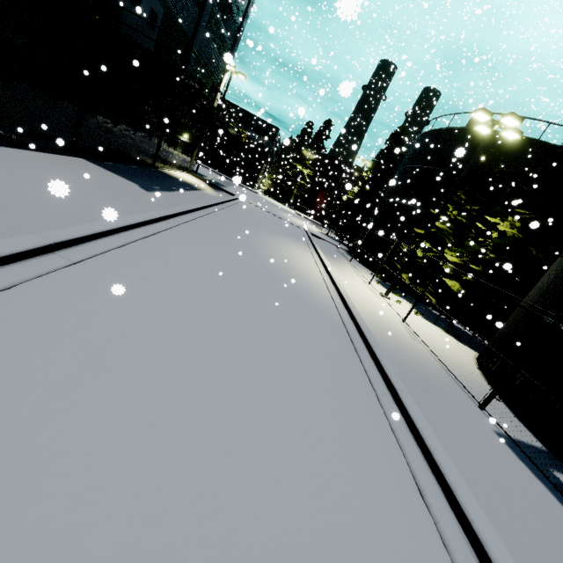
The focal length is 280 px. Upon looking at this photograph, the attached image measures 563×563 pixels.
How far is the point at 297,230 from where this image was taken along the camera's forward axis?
27.0m

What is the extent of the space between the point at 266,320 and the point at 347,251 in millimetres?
24189

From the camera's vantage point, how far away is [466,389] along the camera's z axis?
835 centimetres

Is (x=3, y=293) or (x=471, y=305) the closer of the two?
(x=3, y=293)

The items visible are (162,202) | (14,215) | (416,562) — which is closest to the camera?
(416,562)

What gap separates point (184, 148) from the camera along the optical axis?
953 inches

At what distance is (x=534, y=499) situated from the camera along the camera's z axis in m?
5.20

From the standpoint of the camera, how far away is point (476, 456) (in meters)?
5.69

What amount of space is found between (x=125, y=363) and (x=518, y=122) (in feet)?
56.7

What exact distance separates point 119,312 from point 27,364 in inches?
60.3

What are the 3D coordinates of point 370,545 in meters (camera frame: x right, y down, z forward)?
(0.97, 2.88, 3.07)

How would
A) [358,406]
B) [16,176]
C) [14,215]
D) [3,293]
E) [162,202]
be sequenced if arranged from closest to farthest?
1. [3,293]
2. [358,406]
3. [14,215]
4. [16,176]
5. [162,202]

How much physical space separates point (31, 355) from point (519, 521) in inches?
300

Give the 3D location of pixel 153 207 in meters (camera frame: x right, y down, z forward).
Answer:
(-5.45, -3.17, 11.99)

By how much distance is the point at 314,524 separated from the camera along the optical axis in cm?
300

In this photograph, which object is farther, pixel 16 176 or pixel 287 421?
pixel 16 176

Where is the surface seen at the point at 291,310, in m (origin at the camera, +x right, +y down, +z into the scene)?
(0.29, 0.83, 8.17)

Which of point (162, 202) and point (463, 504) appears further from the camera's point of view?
point (162, 202)

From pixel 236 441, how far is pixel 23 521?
1.94 metres

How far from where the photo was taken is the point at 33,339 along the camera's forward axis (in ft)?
11.3

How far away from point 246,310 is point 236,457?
12.5 feet

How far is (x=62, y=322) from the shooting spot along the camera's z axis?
387 centimetres

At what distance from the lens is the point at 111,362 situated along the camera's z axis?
3.64 metres
